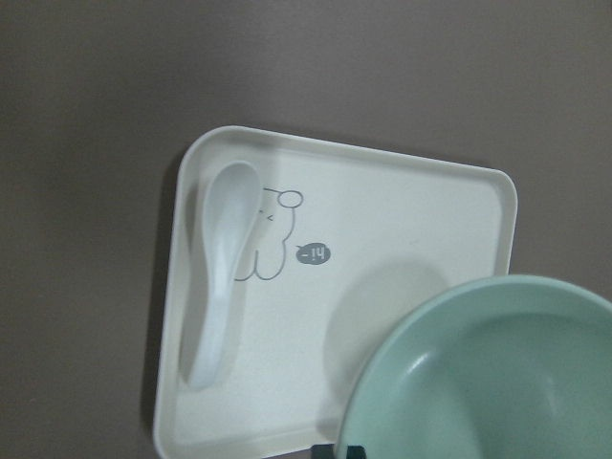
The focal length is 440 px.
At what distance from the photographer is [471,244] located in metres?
0.40

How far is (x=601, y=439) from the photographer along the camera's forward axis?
0.608 ft

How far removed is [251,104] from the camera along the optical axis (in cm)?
28.6

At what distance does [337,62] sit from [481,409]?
0.24m

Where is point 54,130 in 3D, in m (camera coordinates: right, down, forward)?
(-0.134, -0.054, 0.235)

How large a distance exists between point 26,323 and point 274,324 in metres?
0.15

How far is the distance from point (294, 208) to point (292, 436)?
6.64 inches

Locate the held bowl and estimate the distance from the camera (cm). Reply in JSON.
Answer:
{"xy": [488, 382], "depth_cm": 19.4}

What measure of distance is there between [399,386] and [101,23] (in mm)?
239

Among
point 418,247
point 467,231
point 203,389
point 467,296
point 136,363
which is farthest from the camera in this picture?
point 467,231

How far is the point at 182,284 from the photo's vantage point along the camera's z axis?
0.27 m

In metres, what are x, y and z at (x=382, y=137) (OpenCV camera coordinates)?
(0.058, -0.072, 0.339)

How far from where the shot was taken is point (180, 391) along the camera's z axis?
0.28 metres

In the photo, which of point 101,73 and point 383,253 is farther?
point 383,253

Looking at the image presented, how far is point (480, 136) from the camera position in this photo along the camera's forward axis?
0.39 meters

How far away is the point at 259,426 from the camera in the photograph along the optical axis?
31.6cm

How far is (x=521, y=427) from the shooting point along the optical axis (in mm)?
193

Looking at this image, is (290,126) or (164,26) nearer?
(164,26)
